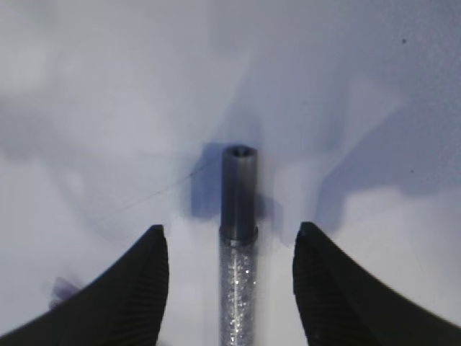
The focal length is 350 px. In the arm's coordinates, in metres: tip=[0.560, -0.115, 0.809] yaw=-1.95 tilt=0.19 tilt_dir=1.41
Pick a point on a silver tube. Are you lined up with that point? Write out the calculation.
Silver tube: pixel (238, 251)
Spot straight below the gripper: (228, 233)
Gap right in the picture ≈ 0.004 m
Gap up in the picture ≈ -0.005 m
Picture right, in the arm's axes = (cos(yaw), sin(yaw)) = (cos(-1.95), sin(-1.95)) = (-0.370, -0.929)
Picture up, in the arm's axes = (-sin(yaw), cos(yaw)) = (0.929, -0.370)
Move = gap right · picture right + gap up · picture up = 0.004 · (-0.370, -0.929) + (-0.005) · (0.929, -0.370) = (-0.006, -0.002) m
Target = tip + move = (0.560, -0.115) + (-0.006, -0.002) = (0.554, -0.117) m
Distance to move = √((-0.006)² + (-0.002)²) = 0.006 m
Lined up (within 0.02 m)? 0.006 < 0.02, so yes
